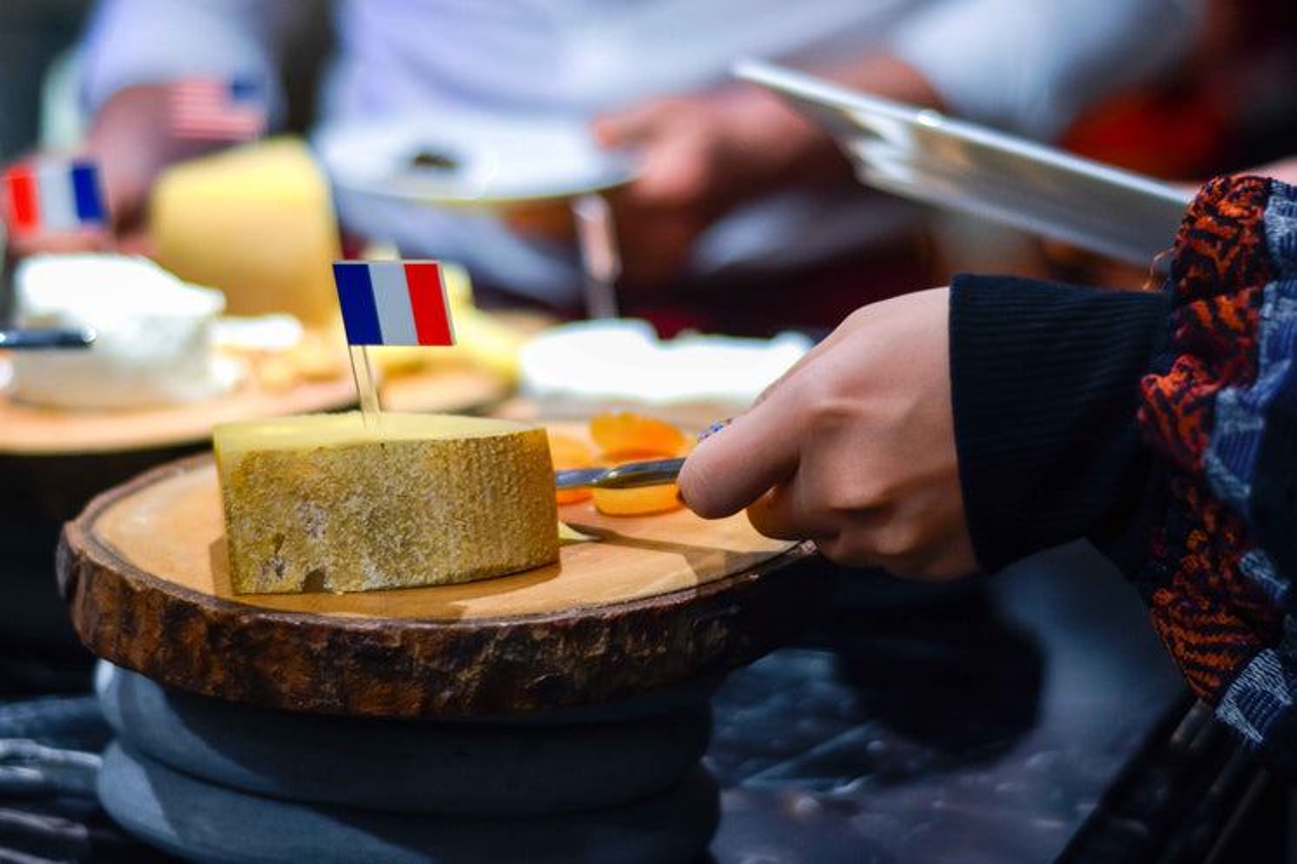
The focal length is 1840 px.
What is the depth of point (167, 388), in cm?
86.8
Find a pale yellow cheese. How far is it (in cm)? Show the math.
Position in the image: (385, 503)
Edge pixels: (225, 503), (552, 499)
Size in pixels = √((552 - 225)² + (503 - 499)²) = 327 px
True size ≈ 10.5 cm
Depth = focal length × true size / size in pixels = 1840 × 10.5 / 327 = 59.1 cm
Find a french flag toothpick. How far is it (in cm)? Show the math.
Position in the image: (393, 303)
Edge pixels: (334, 280), (449, 319)
Size in pixels = √((449 - 334)² + (319 - 280)²) = 121 px
True size ≈ 4.0 cm
Depth = focal length × true size / size in pixels = 1840 × 4.0 / 121 = 60.8 cm
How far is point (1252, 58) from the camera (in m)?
1.17
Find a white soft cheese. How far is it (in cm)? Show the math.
Position in the image: (651, 364)
Edge pixels: (518, 360), (797, 360)
Size in pixels = 797 - 518 = 279 px
True size ≈ 14.0 cm
Depth = focal length × true size / size in pixels = 1840 × 14.0 / 279 = 92.3 cm
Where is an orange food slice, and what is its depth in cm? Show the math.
Position in the image: (635, 433)
Edge pixels: (590, 428), (687, 440)
Size in pixels = √((687 - 590)² + (440 - 428)²) = 98 px
True size ≈ 3.6 cm
Depth = focal length × true size / size in pixels = 1840 × 3.6 / 98 = 67.6 cm
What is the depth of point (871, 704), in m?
0.74
